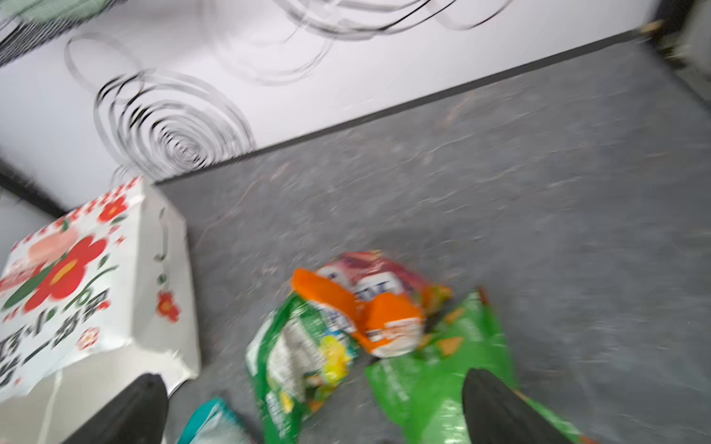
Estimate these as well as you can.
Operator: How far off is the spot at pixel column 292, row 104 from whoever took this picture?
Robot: Estimated at 53.7cm.
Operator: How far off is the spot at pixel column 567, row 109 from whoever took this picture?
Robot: Estimated at 41.9cm.
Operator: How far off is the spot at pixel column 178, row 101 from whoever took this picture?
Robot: Estimated at 52.8cm.
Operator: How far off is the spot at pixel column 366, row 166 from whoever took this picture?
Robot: Estimated at 46.9cm.
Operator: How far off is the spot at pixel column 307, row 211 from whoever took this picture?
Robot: Estimated at 45.8cm.
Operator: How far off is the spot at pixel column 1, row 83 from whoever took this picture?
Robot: Estimated at 48.0cm.
